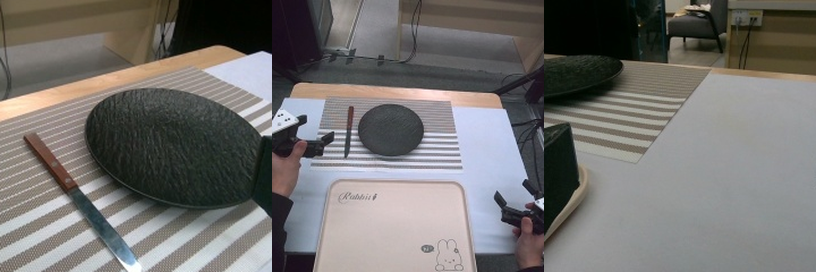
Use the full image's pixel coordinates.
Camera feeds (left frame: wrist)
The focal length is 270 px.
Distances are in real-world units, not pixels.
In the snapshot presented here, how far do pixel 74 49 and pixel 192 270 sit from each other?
234.0cm

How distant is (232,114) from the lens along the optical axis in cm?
37.8

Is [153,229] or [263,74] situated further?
[263,74]

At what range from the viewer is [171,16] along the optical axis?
6.432ft

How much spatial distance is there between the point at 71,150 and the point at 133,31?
1.928 m

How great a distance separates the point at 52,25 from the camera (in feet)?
4.953

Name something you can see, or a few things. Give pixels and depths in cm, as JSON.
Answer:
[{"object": "plate", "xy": [173, 147], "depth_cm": 33.0}, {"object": "knife", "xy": [76, 190], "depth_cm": 25.9}]

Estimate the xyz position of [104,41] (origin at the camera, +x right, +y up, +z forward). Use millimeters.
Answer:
(-284, 849, 2417)

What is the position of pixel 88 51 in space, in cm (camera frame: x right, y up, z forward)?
(-41.4, 73.8, 232.2)

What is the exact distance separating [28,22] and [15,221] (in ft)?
4.738

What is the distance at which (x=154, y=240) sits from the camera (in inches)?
9.41

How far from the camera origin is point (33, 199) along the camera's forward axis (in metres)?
0.248

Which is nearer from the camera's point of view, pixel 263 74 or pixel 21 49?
pixel 263 74

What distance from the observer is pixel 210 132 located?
0.357 m

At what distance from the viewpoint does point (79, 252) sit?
0.216 metres

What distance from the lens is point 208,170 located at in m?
0.303

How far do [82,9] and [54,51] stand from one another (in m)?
0.750

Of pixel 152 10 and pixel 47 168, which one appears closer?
pixel 47 168
